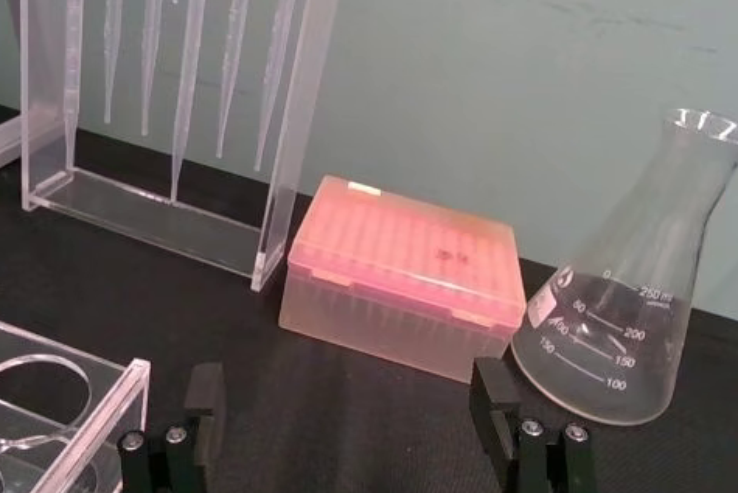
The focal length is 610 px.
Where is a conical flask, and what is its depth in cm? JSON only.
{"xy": [626, 294], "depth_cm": 28.7}
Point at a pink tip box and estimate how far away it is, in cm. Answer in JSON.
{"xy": [404, 277], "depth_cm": 29.3}
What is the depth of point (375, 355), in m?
0.315
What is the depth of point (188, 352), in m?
0.295
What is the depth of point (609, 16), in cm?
63.1
